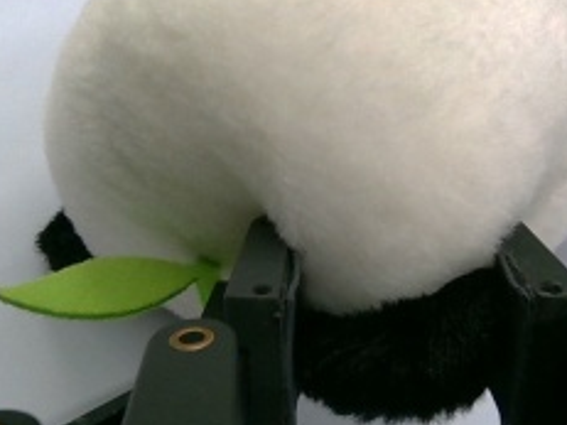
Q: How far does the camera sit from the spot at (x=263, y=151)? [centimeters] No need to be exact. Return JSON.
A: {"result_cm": 8}
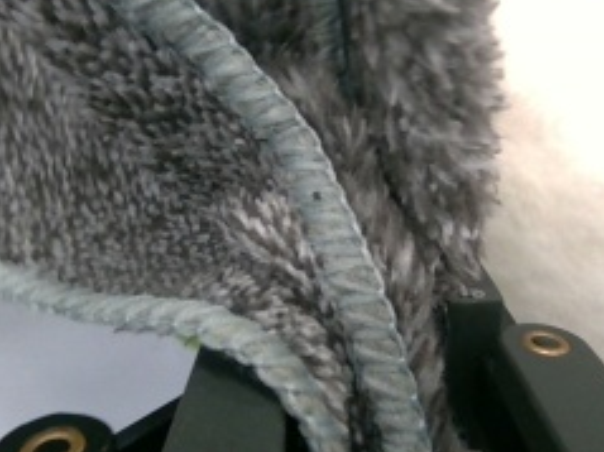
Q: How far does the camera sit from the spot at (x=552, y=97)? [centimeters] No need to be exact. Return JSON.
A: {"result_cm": 12}
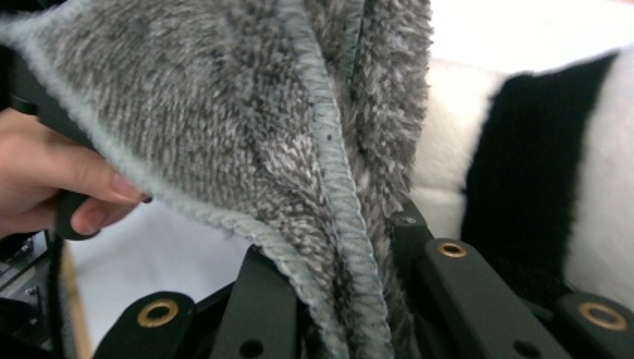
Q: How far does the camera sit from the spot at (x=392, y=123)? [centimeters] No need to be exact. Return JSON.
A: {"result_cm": 9}
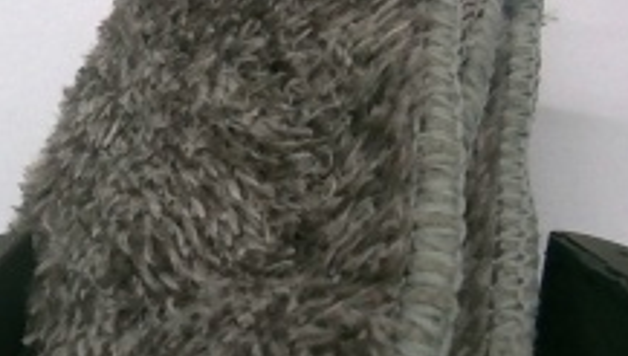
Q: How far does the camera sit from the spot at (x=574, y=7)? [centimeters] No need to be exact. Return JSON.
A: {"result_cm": 16}
